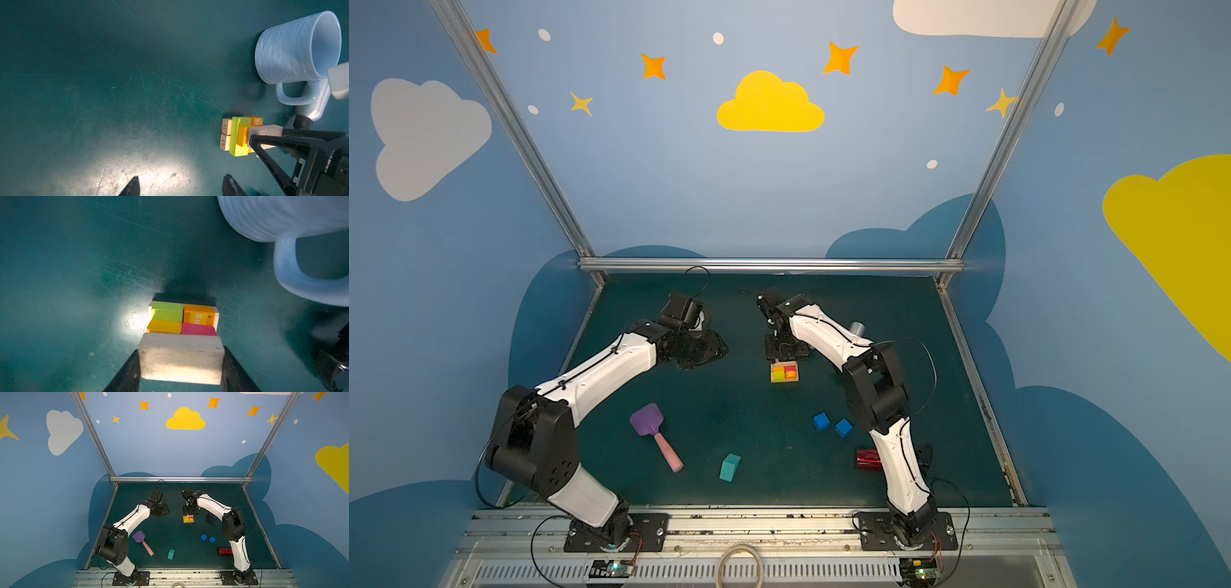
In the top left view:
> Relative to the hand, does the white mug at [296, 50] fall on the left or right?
right
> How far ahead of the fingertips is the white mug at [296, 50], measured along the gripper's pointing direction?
about 0.150 m
